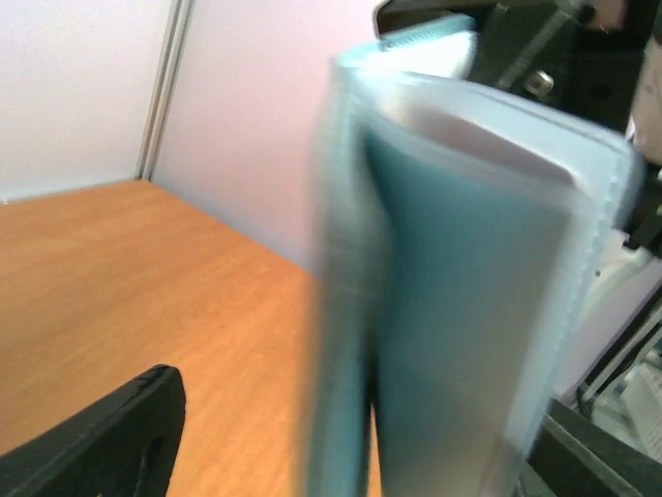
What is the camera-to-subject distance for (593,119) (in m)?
0.15

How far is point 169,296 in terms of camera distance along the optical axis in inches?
23.02

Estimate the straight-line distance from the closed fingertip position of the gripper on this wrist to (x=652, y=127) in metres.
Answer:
0.38

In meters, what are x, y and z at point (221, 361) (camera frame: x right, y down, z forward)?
(-0.135, 0.149, 0.517)

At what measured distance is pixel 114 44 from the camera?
70.3 centimetres

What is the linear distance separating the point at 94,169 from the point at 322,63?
0.49m

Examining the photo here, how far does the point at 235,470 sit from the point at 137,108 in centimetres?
71.9

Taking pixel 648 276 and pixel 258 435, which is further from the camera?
pixel 648 276

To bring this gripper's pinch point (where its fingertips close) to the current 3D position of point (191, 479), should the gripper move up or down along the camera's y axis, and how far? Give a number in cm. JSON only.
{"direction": "down", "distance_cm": 18.5}

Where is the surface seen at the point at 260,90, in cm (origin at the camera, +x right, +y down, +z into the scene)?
(-13.1, -30.0, 78.3)

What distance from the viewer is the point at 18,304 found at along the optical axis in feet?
1.54

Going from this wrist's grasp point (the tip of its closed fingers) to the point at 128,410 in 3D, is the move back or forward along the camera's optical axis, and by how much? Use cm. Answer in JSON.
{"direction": "back", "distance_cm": 2.1}

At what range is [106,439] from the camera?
68 mm

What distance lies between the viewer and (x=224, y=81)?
0.80 meters

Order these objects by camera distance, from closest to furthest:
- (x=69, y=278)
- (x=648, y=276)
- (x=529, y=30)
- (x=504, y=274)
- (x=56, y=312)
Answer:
(x=504, y=274) → (x=529, y=30) → (x=56, y=312) → (x=69, y=278) → (x=648, y=276)

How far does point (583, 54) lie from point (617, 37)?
0.01m

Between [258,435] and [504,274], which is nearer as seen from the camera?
[504,274]

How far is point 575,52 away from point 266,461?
43.2cm

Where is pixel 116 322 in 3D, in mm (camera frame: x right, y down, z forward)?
(-265, 96, 504)

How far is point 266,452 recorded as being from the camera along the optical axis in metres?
0.43

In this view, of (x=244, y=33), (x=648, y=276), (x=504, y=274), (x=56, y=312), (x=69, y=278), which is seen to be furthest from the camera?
(x=244, y=33)

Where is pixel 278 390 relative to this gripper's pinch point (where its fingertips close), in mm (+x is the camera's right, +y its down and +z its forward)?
(-63, 150, 417)

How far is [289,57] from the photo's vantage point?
0.75m

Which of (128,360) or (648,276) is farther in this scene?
(648,276)

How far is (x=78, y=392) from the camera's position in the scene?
0.41 m

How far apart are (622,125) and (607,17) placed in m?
0.04

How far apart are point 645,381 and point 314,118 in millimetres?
826
